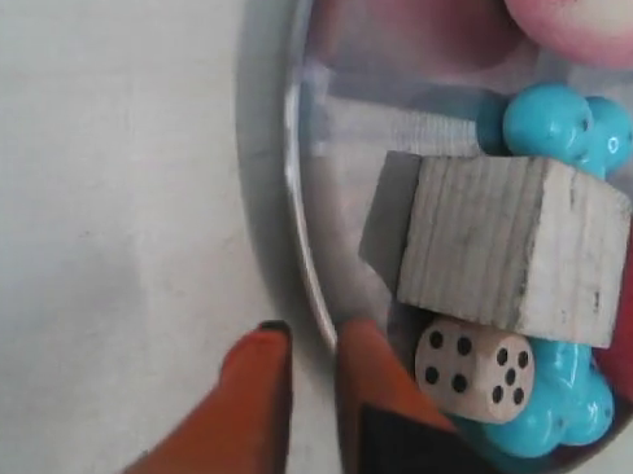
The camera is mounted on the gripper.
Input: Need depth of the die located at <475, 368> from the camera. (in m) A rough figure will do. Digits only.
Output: 0.20
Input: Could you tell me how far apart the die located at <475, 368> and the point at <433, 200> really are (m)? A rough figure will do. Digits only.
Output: 0.05
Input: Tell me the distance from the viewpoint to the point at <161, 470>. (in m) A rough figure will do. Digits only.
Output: 0.07
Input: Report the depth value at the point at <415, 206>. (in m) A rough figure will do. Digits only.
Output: 0.22
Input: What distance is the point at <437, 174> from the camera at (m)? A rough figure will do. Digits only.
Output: 0.21
